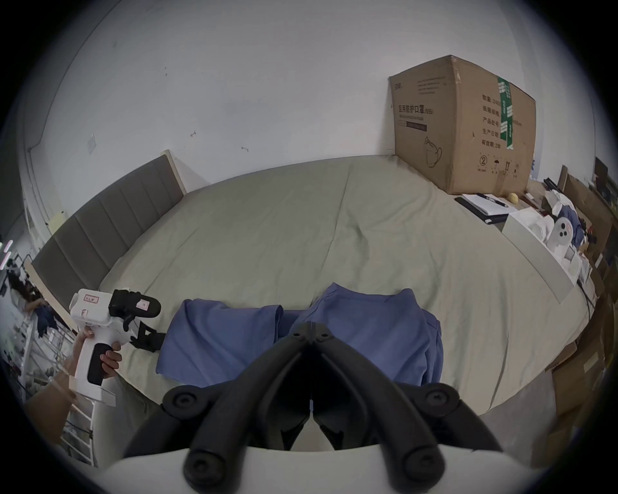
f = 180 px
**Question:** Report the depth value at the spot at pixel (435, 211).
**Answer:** approximately 440 millimeters

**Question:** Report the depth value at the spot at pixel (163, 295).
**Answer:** approximately 361 millimeters

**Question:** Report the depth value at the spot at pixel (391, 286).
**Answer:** approximately 292 millimeters

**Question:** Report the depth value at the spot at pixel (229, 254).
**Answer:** approximately 441 millimeters

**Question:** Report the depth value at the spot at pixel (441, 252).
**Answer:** approximately 324 millimeters

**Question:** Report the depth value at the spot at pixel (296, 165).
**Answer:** approximately 1013 millimeters

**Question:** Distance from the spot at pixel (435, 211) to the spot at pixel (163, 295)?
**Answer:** approximately 771 millimeters

